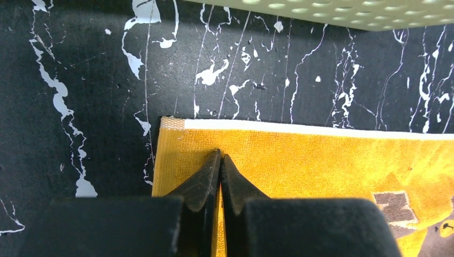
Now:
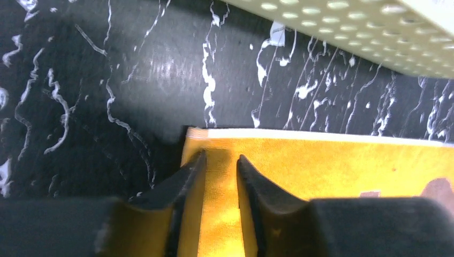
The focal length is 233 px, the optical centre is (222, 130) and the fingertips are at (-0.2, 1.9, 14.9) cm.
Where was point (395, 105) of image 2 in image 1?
[362, 71]
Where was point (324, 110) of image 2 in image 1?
[249, 94]
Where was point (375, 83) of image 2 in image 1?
[323, 48]
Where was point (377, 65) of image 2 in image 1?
[321, 25]
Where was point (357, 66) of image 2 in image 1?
[289, 29]
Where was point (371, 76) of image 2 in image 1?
[315, 39]
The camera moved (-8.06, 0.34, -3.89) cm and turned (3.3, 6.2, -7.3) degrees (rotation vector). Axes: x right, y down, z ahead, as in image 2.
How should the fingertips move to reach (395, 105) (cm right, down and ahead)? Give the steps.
In image 1: (362, 71)
Lens distortion: small
Corrected for the turn = (362, 71) rotated by (-3.3, -6.2, 7.3) degrees = (333, 103)
Disparity in x = 333 − 395 = -62 px
Pixels from centre = 333 − 222 = 111 px
Depth = (focal length × move right − pixels from centre × move ahead) ÷ disparity = (233 × (-8.06) − 111 × (-3.89)) ÷ (-62) = (-1877.98 − (-431.79)) ÷ (-62) = -1446.19 ÷ (-62) = 23.3 cm
Right of the camera ≈ 17.5 cm
Down from the camera ≈ -2.6 cm
From the fingertips = (right, down, depth) − fingertips = (17.5, -2.6, 23.3) − (-0.2, 1.9, 14.9) = (17.7, -4.5, 8.4) cm
Between the fingers? no
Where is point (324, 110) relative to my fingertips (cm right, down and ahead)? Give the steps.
In image 1: (249, 94)
Lens distortion: small
Corrected for the turn = (249, 94) rotated by (-3.3, -6.2, 7.3) degrees = (227, 110)
Disparity in x = 227 − 324 = -97 px
Pixels from centre = 227 − 222 = 5 px
Depth = (focal length × move right − pixels from centre × move ahead) ÷ disparity = (233 × (-8.06) − 5 × (-3.89)) ÷ (-97) = (-1877.98 − (-19.45)) ÷ (-97) = -1858.53 ÷ (-97) = 19.2 cm
Right of the camera = (x − centre x) × depth ÷ focal length = (324 − 222) × 19.2 ÷ 233 = 8.4 cm
Down from the camera = (y − centre y) × depth ÷ focal length = (110 − 130) × 19.2 ÷ 233 = -1.6 cm
From the fingertips = (right, down, depth) − fingertips = (8.4, -1.6, 19.2) − (-0.2, 1.9, 14.9) = (8.6, -3.5, 4.3) cm
Between the fingers? no
